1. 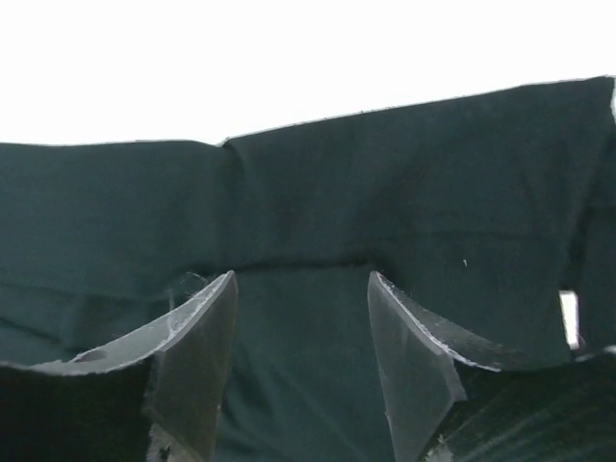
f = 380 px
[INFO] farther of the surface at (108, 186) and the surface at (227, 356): The surface at (108, 186).
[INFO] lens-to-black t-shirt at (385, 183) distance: 24.4 cm.
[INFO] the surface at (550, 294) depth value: 22.0 cm.
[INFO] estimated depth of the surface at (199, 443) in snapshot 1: 9.7 cm.
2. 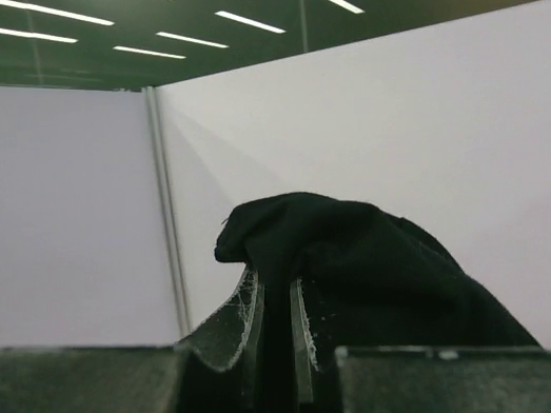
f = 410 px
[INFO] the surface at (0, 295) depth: 79.2 cm.
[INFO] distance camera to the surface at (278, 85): 85.3 cm.
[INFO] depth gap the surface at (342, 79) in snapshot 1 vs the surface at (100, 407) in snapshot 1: 20.9 cm.
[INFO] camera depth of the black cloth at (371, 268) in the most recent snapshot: 13.5 cm.
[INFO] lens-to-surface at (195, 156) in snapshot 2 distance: 102.3 cm.
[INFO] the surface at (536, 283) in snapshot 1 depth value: 22.1 cm.
